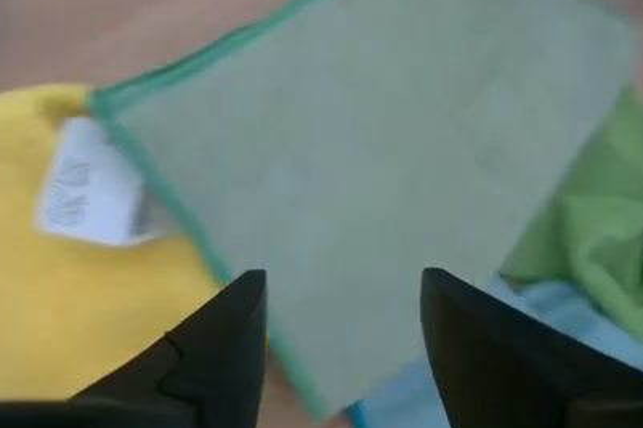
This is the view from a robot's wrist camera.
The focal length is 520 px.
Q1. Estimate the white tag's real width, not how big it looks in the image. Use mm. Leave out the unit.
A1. 37

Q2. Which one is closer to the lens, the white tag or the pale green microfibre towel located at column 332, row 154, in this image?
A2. white tag

